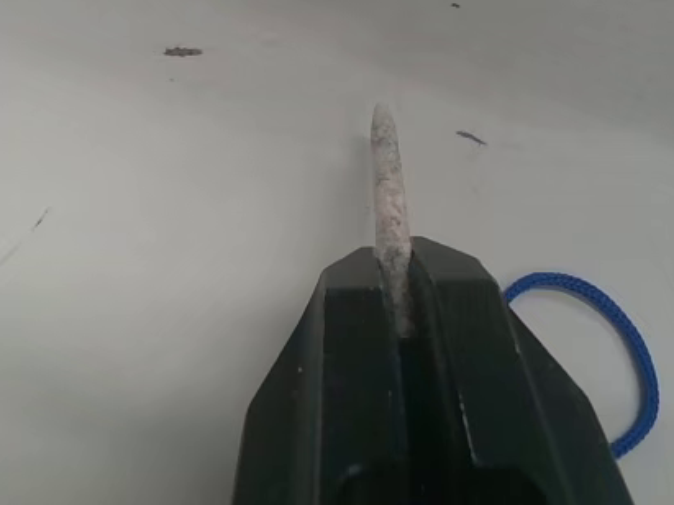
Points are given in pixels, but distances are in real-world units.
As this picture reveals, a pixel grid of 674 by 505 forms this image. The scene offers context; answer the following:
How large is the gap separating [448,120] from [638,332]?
56 mm

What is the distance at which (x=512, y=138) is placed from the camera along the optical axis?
0.133m

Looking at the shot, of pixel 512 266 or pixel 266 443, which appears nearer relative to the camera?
pixel 266 443

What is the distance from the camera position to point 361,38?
14.7 cm

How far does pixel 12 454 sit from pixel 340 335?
5.9 centimetres

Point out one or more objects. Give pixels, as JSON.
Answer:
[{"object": "lace", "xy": [646, 376]}]

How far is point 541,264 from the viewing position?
0.387ft

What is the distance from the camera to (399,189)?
0.105 m

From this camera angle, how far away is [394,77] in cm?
14.1

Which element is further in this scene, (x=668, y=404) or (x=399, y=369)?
(x=668, y=404)

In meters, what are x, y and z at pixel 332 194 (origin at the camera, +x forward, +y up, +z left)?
(0.122, 0.011, 0.001)

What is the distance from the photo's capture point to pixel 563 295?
0.116m

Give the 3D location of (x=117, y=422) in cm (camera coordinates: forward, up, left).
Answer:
(9.9, -2.6, 3.3)

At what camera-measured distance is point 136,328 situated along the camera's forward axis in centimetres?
10.7

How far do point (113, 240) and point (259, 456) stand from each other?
0.064 meters

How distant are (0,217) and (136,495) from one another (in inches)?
2.19

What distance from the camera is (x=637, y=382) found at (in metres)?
0.110

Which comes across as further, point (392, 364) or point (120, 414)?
point (120, 414)
